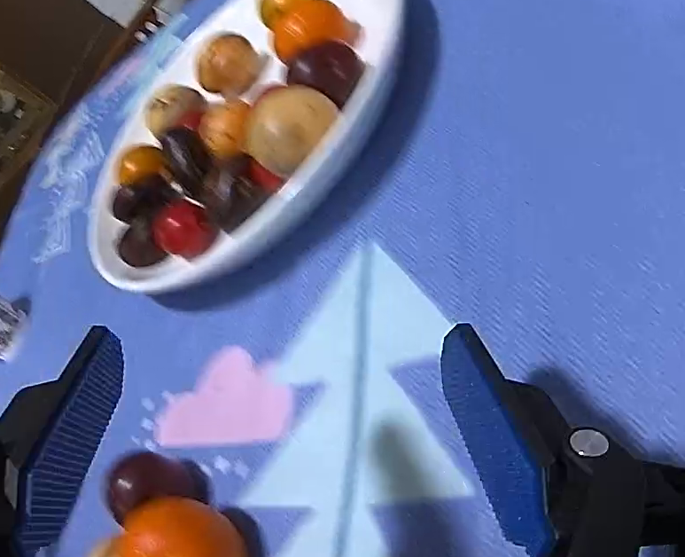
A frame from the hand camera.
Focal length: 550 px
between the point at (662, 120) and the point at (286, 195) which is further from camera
the point at (286, 195)
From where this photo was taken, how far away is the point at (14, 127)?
134.4 cm
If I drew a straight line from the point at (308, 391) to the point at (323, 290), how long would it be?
4.6 cm
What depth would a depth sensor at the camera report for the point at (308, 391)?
22.0 cm
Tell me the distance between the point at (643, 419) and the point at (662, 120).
10.4 cm
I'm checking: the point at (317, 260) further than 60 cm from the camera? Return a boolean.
false
